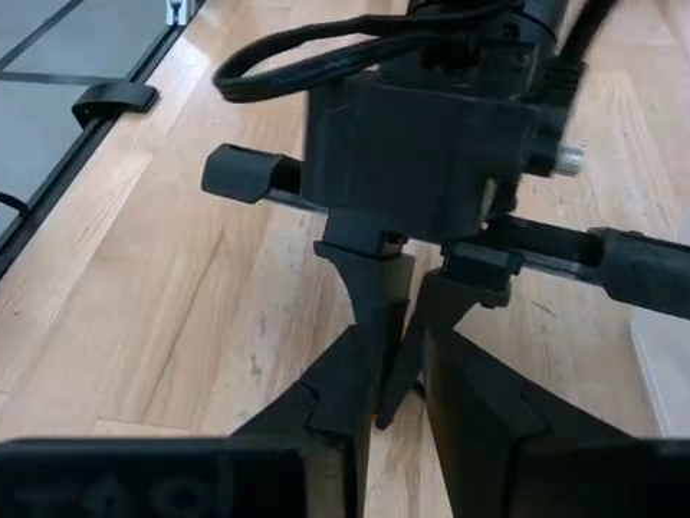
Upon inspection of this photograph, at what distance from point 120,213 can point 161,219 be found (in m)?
0.029

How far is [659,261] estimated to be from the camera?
0.142 m

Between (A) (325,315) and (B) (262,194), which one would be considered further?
(A) (325,315)

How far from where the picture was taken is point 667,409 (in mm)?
190

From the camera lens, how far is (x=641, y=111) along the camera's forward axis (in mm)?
314

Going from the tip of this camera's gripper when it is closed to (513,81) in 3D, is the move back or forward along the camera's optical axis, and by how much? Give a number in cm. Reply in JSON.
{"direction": "forward", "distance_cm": 2.2}

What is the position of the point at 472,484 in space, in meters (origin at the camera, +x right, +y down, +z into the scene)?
(0.020, 0.036, 0.074)

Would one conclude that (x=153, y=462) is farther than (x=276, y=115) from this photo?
No

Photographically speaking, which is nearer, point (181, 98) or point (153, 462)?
point (153, 462)

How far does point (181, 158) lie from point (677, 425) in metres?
0.307

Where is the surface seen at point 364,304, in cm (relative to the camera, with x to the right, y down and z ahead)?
(0.8, 1.8, 17.9)

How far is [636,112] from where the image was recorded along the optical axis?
313 mm

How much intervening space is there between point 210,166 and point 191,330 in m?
0.082

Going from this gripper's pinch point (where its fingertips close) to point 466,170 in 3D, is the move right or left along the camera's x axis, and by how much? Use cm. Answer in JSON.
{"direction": "right", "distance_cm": 1.9}

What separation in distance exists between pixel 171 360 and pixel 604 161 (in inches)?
10.82

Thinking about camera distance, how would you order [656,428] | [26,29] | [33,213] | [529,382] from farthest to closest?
[26,29], [33,213], [656,428], [529,382]

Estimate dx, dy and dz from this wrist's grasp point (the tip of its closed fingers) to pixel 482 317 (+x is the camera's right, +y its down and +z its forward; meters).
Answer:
(0.054, 0.009, 0.114)

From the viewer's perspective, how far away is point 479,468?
0.070m

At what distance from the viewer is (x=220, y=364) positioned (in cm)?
21.6

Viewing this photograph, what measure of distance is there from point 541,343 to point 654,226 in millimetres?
105

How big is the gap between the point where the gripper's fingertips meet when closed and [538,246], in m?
0.074

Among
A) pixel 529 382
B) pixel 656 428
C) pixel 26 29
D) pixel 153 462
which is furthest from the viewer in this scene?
pixel 26 29

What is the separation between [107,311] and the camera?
0.238m

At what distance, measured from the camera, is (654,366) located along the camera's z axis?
0.202 m

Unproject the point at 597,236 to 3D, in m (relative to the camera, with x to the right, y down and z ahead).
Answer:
(0.084, -0.007, 0.152)

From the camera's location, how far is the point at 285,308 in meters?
0.233

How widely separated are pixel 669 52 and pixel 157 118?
0.397 m
